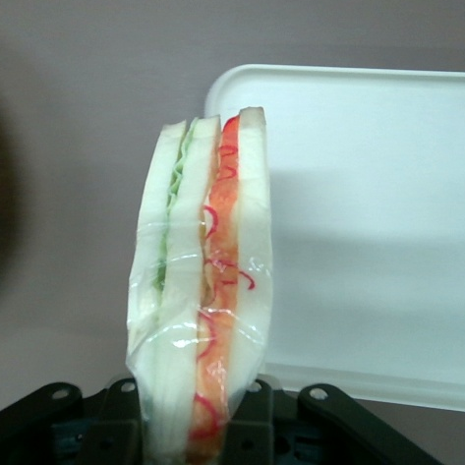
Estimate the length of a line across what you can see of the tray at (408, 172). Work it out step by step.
Actual span ≈ 26.9 cm
Opposite edges: (374, 70), (374, 399)
Span in the image = 399 − 70 = 329 px
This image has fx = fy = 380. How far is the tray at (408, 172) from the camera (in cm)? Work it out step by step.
Distance from the camera = focal length × actual span / span in the image = 380 × 26.9 / 329 = 31.1 cm
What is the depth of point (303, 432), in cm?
10.5
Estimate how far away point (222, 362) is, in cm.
11.2
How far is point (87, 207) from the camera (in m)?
0.33
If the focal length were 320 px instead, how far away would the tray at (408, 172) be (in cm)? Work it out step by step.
Distance from the camera = focal length × actual span / span in the image = 320 × 26.9 / 329 = 26.2 cm
